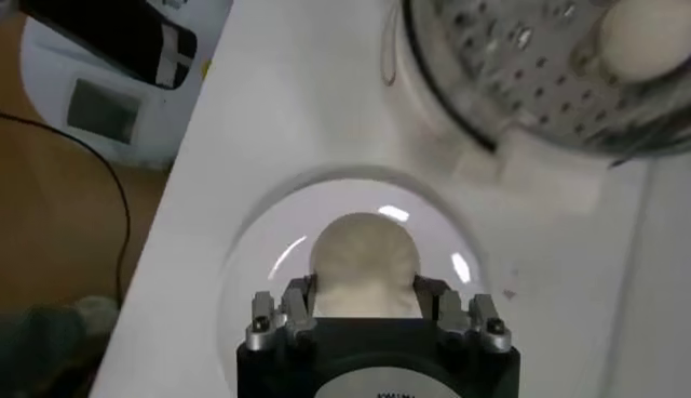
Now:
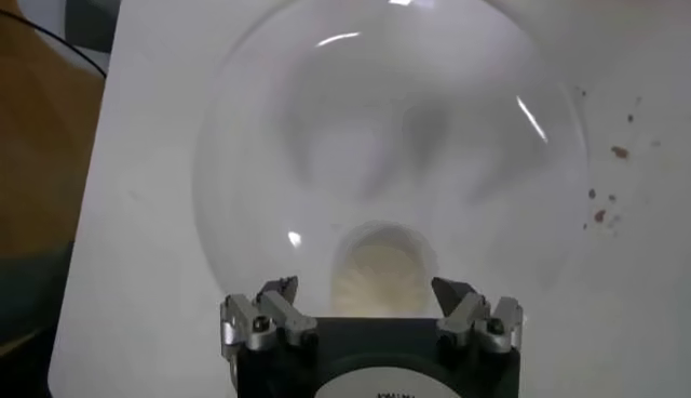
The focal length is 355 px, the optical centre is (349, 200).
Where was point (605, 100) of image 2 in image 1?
[499, 258]
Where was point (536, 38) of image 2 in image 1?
[456, 215]
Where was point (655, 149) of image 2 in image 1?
[531, 292]
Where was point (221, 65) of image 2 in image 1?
[241, 217]
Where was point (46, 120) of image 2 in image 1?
[25, 182]
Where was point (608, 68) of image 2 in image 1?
[501, 237]
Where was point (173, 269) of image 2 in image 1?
[185, 368]
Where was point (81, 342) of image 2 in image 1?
out of view
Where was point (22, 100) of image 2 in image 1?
[2, 161]
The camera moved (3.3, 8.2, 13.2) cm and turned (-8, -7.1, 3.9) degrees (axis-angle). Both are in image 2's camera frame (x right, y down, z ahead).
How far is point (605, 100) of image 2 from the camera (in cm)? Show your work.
In image 1: (499, 258)
Lens distortion: small
Corrected for the turn = (499, 258) rotated by (8, 7.1, -3.9) degrees = (554, 198)
Disparity in y = 198 - 100 = 98 px
Pixels from centre = 198 - 200 = -2 px
Depth = (focal length × move down - pixels from centre × move ahead) / disparity = (355 × 8.2 - (-2) × 13.2) / 98 = (2911 - (-26.4)) / 98 = 2937.4 / 98 = 30.0 cm
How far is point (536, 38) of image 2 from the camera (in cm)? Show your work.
In image 1: (456, 215)
Lens distortion: small
Corrected for the turn = (456, 215) rotated by (8, 7.1, -3.9) degrees = (506, 156)
Disparity in y = 156 - 38 = 118 px
Pixels from centre = 156 - 200 = -44 px
Depth = (focal length × move down - pixels from centre × move ahead) / disparity = (355 × 8.2 - (-44) × 13.2) / 118 = (2911 - (-580.8)) / 118 = 3491.8 / 118 = 29.6 cm
